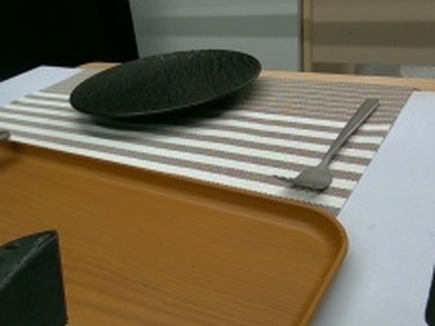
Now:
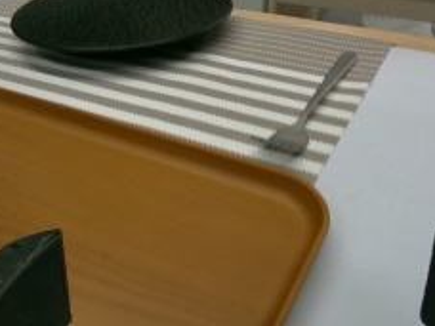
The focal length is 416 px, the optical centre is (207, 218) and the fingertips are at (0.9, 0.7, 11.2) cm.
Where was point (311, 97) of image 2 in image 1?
[334, 141]
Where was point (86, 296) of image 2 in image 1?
[128, 317]
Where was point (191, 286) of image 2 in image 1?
[221, 307]
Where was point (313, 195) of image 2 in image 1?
[333, 224]
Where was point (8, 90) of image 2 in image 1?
[66, 152]
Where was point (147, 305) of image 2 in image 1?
[181, 324]
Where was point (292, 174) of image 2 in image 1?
[315, 208]
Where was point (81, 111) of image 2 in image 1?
[126, 165]
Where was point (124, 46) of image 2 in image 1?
[165, 109]
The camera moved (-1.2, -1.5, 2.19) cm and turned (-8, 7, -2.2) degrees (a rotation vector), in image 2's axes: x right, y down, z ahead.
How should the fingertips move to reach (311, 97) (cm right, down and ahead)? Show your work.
Same point in image 1: (334, 141)
Lens distortion: small
With the camera's turn undone = (334, 141) rotated by (8, -7, 2.2) degrees = (288, 86)
Parallax in x = 288 - 311 = -23 px
Pixels from centre = 288 - 207 = 81 px
Depth = (focal length * move right - pixels from centre * move ahead) / parallax = (416 * (-1.2) - 81 * 2.19) / (-23) = (-499.2 - 177.39) / (-23) = -676.59 / (-23) = 29.4 cm
Right of the camera = (x - centre x) * depth / focal length = (311 - 207) * 29.4 / 416 = 7.3 cm
Down from the camera = (y - centre y) * depth / focal length = (97 - 218) * 29.4 / 416 = -8.6 cm
From the fingertips = (right, down, depth) - fingertips = (7.3, -8.6, 29.4) - (0.9, 0.7, 11.2) = (6.4, -9.3, 18.2) cm
If I closed now, would that point be between the fingertips? no
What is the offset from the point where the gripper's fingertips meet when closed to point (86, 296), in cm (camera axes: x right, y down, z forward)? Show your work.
Same point in image 1: (128, 317)
Lens distortion: small
With the camera's turn undone = (128, 317) rotated by (8, -7, 2.2) degrees = (74, 255)
Parallax in y = 255 - 296 = -41 px
Pixels from centre = 255 - 218 = 37 px
Depth = (focal length * move down - pixels from centre * move ahead) / parallax = (416 * (-1.5) - 37 * 2.19) / (-41) = (-624 - 81.03) / (-41) = -705.03 / (-41) = 17.2 cm
Right of the camera = (x - centre x) * depth / focal length = (86 - 207) * 17.2 / 416 = -5.0 cm
Down from the camera = (y - centre y) * depth / focal length = (296 - 218) * 17.2 / 416 = 3.2 cm
From the fingertips = (right, down, depth) - fingertips = (-5.0, 3.2, 17.2) - (0.9, 0.7, 11.2) = (-5.9, 2.5, 6.0) cm
If I closed now, would that point be between the fingertips? no
